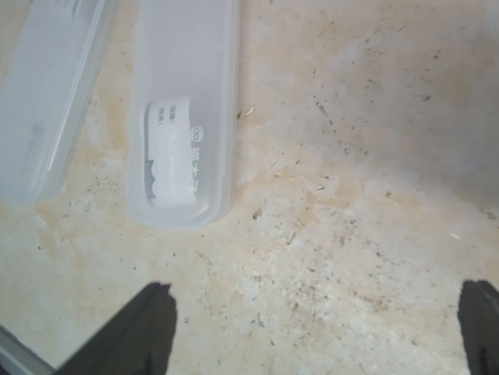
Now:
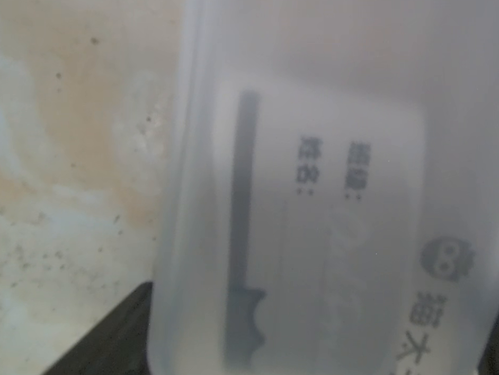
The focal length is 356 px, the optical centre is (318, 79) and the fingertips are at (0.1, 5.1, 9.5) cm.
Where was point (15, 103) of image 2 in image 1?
[101, 125]
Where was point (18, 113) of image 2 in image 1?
[101, 128]
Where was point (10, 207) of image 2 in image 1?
[96, 162]
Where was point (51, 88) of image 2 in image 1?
[110, 117]
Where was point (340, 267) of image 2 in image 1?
[171, 146]
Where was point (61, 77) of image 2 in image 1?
[112, 113]
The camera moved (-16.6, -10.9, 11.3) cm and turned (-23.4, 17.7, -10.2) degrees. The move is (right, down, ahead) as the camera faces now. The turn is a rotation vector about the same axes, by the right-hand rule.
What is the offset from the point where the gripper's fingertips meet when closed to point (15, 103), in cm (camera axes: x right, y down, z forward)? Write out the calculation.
In image 1: (101, 125)
Lens distortion: small
Without the rotation = (101, 125) rotated by (23.4, -17.7, 10.2) degrees = (-108, -102)
Disparity in y = -102 − 103 = -205 px
Pixels from centre = -102 − 79 = -181 px
Depth = (focal length × move down − pixels from centre × move ahead) / disparity = (356 × (-10.9) − (-181) × 11.3) / (-205) = (-3880.4 − (-2045.3)) / (-205) = -1835.1 / (-205) = 9.0 cm
Right of the camera = (x − centre x) × depth / focal length = (15 − 318) × 9.0 / 356 = -7.7 cm
Down from the camera = (y − centre y) × depth / focal length = (103 − 79) × 9.0 / 356 = 0.6 cm
From the fingertips = (right, down, depth) − fingertips = (-7.7, 0.6, 9.0) − (0.1, 5.1, 9.5) = (-7.8, -4.5, -0.5) cm
Between the fingers? no
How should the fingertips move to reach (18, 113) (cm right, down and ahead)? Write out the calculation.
In image 1: (101, 128)
Lens distortion: small
Without the rotation = (101, 128) rotated by (23.4, -17.7, 10.2) degrees = (-108, -97)
Disparity in y = -97 − 113 = -210 px
Pixels from centre = -97 − 79 = -176 px
Depth = (focal length × move down − pixels from centre × move ahead) / disparity = (356 × (-10.9) − (-176) × 11.3) / (-210) = (-3880.4 − (-1988.8)) / (-210) = -1891.6 / (-210) = 9.0 cm
Right of the camera = (x − centre x) × depth / focal length = (18 − 318) × 9.0 / 356 = -7.6 cm
Down from the camera = (y − centre y) × depth / focal length = (113 − 79) × 9.0 / 356 = 0.9 cm
From the fingertips = (right, down, depth) − fingertips = (-7.6, 0.9, 9.0) − (0.1, 5.1, 9.5) = (-7.7, -4.2, -0.5) cm
Between the fingers? no
